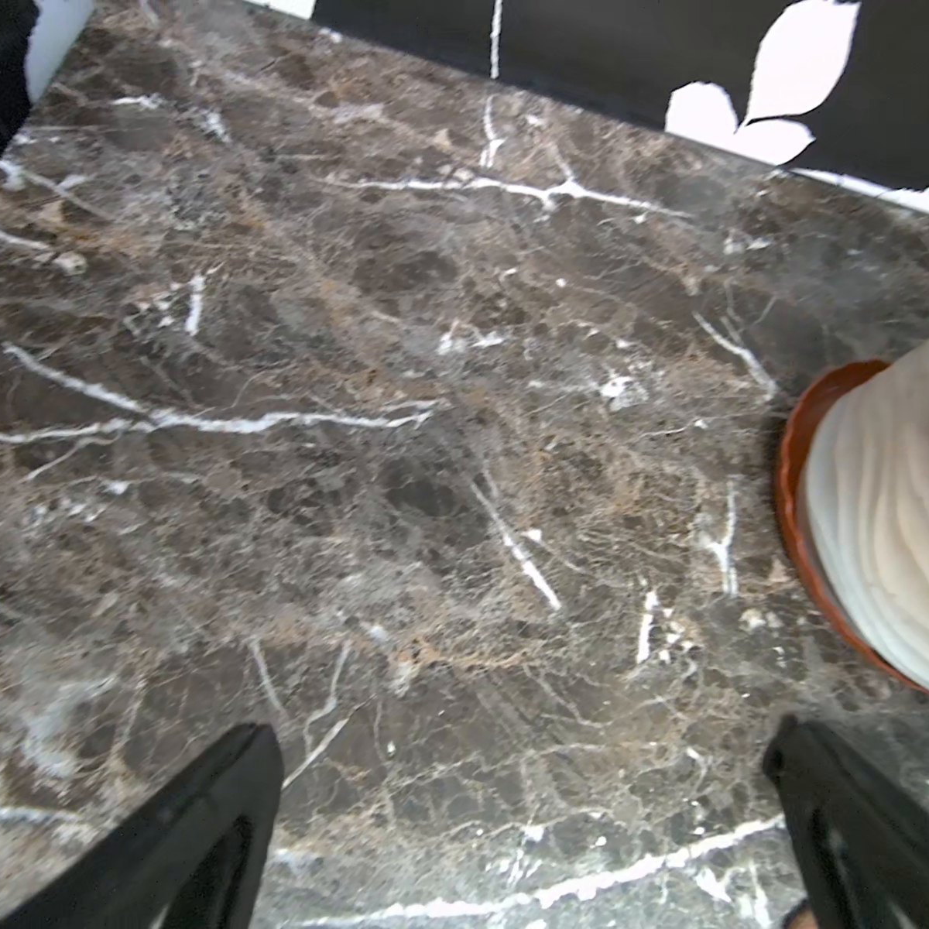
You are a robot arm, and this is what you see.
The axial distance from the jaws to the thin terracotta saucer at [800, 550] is 199 mm.
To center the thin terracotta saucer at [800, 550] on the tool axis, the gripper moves 169 mm to the right and 109 mm down.
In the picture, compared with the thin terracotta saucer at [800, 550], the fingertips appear lower.
